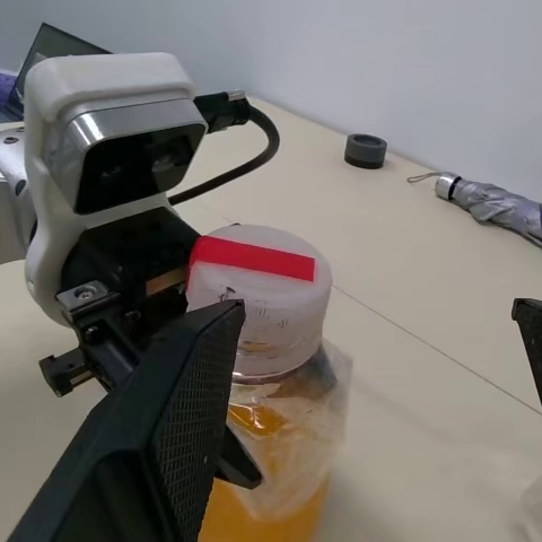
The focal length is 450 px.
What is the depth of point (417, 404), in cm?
30.6
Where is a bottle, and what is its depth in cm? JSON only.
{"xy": [288, 400], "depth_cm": 14.0}
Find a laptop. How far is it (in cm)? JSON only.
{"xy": [52, 42], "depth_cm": 85.3}
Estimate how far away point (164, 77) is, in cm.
14.2
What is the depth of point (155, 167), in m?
0.15
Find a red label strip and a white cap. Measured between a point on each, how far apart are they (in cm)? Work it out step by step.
Red label strip: at (210, 248), depth ≈ 13.7 cm
White cap: at (286, 307), depth ≈ 12.6 cm
Gap in the image plane ≈ 3.0 cm
Depth gap = 13.7 − 12.6 = 1.1 cm
Total distance = √(gap in the image plane² + depth gap²) = √(3.0² + 1.1²) = 3.2 cm
